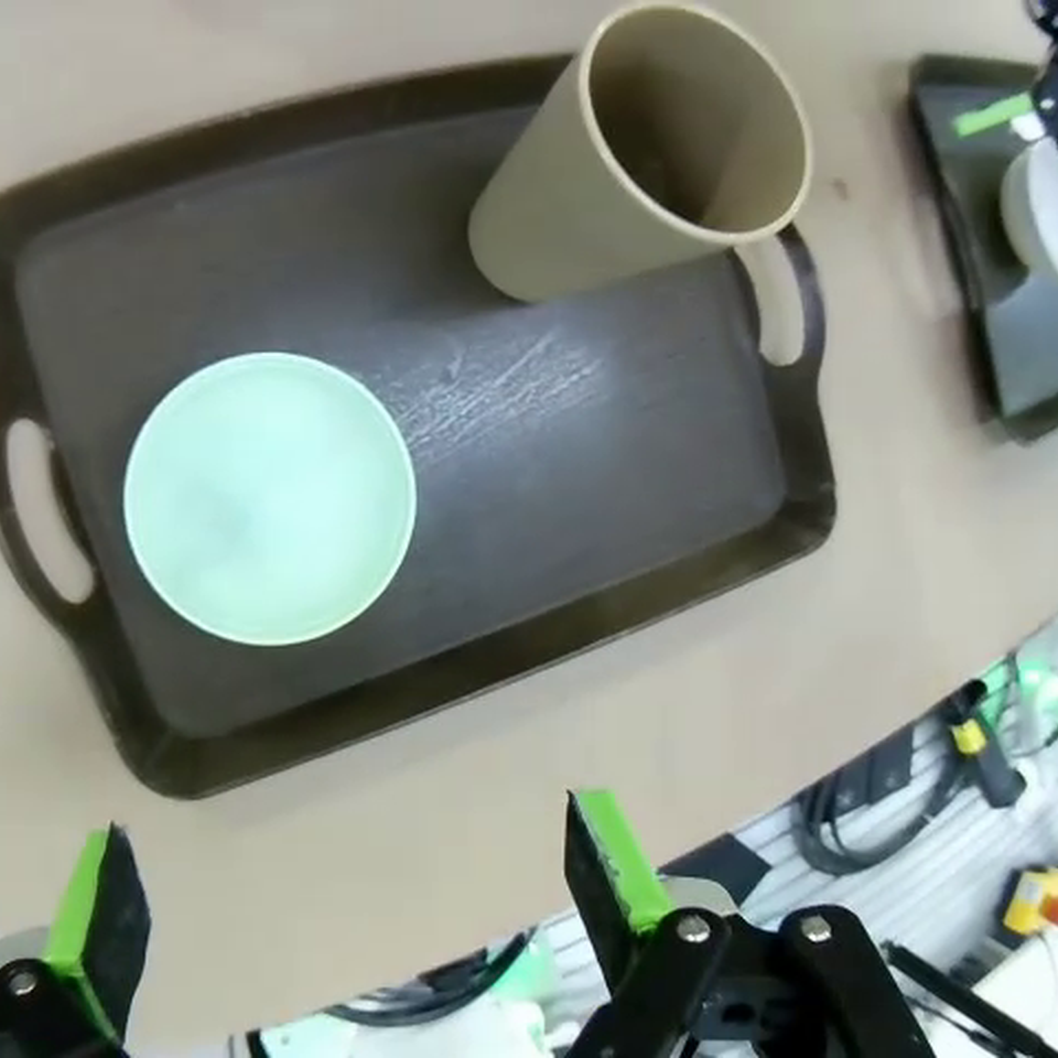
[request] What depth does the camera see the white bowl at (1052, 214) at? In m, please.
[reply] 0.406 m.
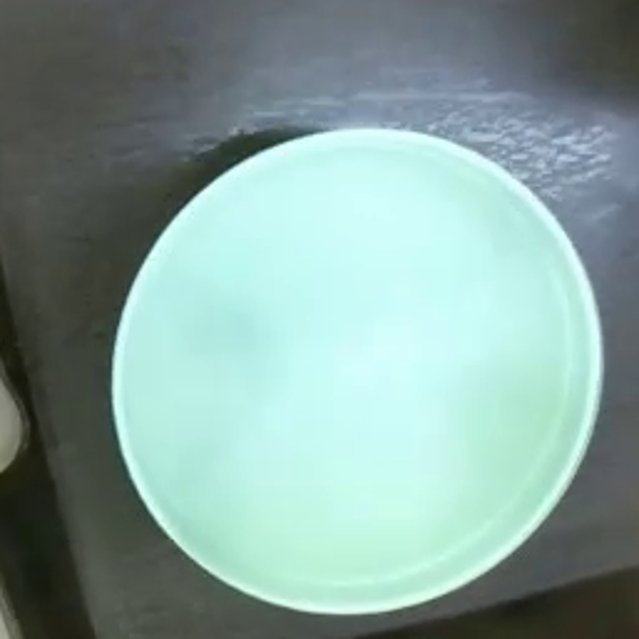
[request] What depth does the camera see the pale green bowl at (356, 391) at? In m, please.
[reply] 0.252 m.
